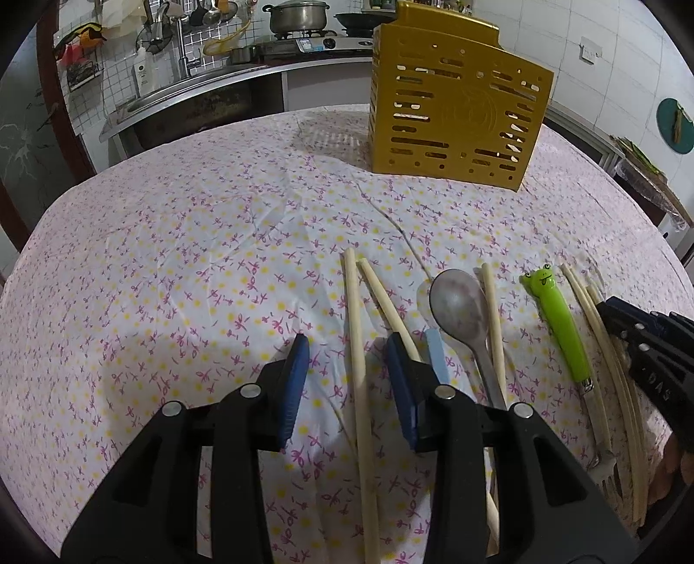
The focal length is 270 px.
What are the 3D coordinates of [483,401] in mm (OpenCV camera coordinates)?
(64, 59, 104)

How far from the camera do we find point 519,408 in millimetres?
62

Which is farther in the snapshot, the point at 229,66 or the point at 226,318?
the point at 229,66

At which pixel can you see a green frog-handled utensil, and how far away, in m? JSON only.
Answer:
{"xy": [559, 321], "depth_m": 0.123}

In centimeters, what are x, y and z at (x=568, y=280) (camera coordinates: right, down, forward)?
(16.8, 0.3, 15.1)

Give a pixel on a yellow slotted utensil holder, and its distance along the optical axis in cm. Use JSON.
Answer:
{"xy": [456, 108], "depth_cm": 16.8}

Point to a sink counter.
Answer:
(182,87)

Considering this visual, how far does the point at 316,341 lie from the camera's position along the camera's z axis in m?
0.125

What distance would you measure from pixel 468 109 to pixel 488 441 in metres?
0.218

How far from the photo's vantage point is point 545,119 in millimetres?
830

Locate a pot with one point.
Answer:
[299,17]

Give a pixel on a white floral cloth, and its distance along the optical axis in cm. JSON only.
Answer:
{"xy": [195, 260], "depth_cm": 15.3}

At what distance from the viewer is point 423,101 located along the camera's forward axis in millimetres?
167

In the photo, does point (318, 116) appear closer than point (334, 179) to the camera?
No

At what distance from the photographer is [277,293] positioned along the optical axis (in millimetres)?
141

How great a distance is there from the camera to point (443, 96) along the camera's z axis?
0.530ft

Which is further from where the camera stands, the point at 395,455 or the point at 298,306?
the point at 298,306

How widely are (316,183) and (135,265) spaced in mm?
154

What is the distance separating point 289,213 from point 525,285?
6.60 inches

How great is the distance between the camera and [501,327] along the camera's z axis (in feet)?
0.426

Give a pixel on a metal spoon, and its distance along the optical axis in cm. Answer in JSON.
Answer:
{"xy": [459, 303], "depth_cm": 12.6}

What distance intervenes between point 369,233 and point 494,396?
0.397ft

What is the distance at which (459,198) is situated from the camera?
200 mm
